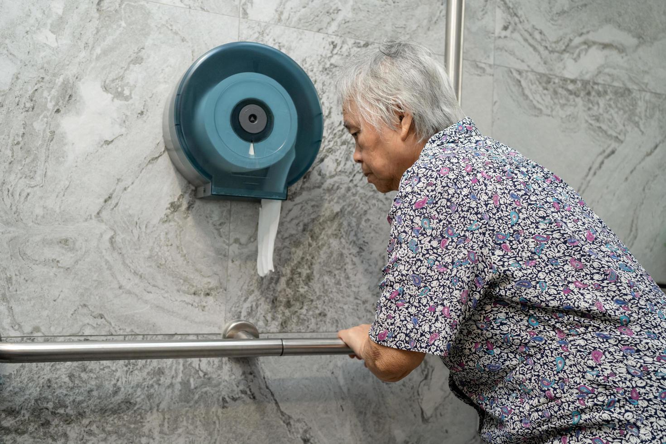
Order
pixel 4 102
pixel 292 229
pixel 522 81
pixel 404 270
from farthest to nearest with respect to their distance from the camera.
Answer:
pixel 522 81, pixel 292 229, pixel 4 102, pixel 404 270

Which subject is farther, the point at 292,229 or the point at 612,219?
the point at 612,219

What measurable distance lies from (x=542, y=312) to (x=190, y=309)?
2.25ft

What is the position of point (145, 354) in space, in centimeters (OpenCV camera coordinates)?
(-31, 22, 102)

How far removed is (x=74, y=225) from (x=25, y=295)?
0.15 metres

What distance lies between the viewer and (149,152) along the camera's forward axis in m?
1.20

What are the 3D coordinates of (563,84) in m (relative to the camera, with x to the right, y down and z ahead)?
(0.60, -0.36, 1.58)

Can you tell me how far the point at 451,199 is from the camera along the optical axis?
2.66 feet

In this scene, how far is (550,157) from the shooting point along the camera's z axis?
156 cm

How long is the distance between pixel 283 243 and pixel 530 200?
1.95ft

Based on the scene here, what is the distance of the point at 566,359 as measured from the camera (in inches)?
32.0

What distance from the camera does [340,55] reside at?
136 centimetres

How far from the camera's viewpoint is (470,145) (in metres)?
0.92

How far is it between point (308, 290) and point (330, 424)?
292 mm

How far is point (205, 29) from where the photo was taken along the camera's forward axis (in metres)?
1.25

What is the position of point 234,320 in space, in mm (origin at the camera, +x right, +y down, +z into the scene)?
(-200, 201, 1236)

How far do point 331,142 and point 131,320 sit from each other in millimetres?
557

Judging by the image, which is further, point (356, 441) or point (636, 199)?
point (636, 199)

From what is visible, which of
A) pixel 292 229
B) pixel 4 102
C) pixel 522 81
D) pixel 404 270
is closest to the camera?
pixel 404 270

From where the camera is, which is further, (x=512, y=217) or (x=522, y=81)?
(x=522, y=81)

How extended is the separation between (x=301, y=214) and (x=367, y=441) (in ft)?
1.70

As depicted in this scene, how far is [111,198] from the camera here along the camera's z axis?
1.17m

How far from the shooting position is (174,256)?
3.95ft
